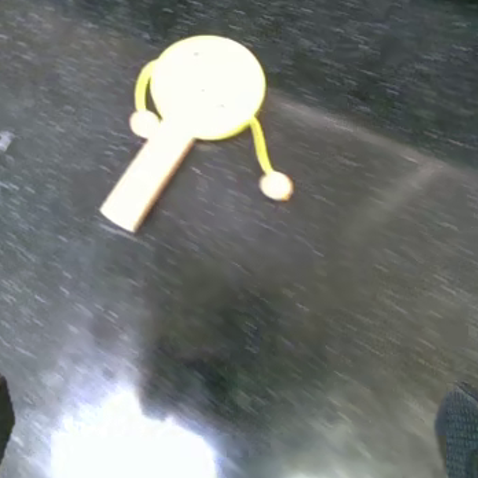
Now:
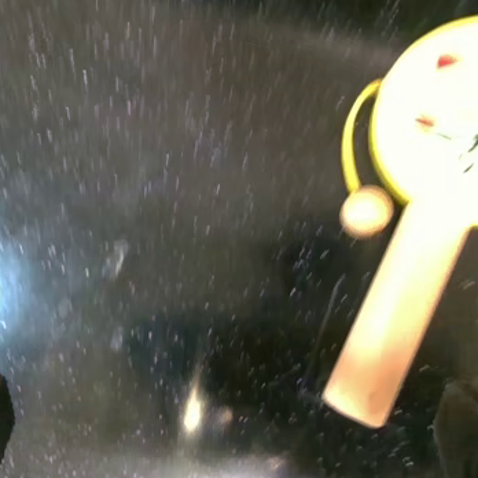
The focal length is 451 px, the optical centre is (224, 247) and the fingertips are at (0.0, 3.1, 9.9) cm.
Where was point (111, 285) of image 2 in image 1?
out of view
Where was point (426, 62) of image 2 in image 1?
[184, 52]
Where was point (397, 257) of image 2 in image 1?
[151, 145]
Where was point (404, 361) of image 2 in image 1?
[148, 198]
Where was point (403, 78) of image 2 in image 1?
[171, 59]
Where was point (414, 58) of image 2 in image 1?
[176, 50]
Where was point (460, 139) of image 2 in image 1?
[195, 90]
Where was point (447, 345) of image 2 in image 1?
[180, 202]
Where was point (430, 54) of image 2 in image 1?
[185, 49]
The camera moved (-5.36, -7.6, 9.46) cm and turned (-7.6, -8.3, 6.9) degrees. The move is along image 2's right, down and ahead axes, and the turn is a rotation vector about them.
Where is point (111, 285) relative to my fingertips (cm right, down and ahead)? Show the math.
In image 1: out of view, so can't triangulate
Depth by eye ≈ 14.0 cm
Right of the camera = (x - centre x) * depth / focal length = (111 - 224) * 14.0 / 451 = -3.5 cm
Down from the camera = (y - centre y) * depth / focal length = (285 - 247) * 14.0 / 451 = 1.2 cm
From the fingertips = (right, down, depth) - fingertips = (-3.5, 1.2, 14.0) - (0.0, 3.1, 9.9) = (-3.5, -1.9, 4.1) cm
Between the fingers? no
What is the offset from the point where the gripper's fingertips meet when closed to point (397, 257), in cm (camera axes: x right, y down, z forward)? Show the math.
In image 1: (151, 145)
Lens distortion: small
Without the rotation = (151, 145) rotated by (7.6, 8.3, -6.9) degrees = (200, 88)
Disparity in x = 200 - 397 = -197 px
Pixels from centre = 200 - 224 = -24 px
Depth = (focal length * move right - pixels from centre * move ahead) / disparity = (451 * (-5.36) - (-24) * 9.46) / (-197) = (-2417.36 - (-227.04)) / (-197) = -2190.32 / (-197) = 11.1 cm
Right of the camera = (x - centre x) * depth / focal length = (397 - 224) * 11.1 / 451 = 4.3 cm
Down from the camera = (y - centre y) * depth / focal length = (257 - 247) * 11.1 / 451 = 0.2 cm
From the fingertips = (right, down, depth) - fingertips = (4.3, 0.2, 11.1) - (0.0, 3.1, 9.9) = (4.3, -2.9, 1.2) cm
Between the fingers? no
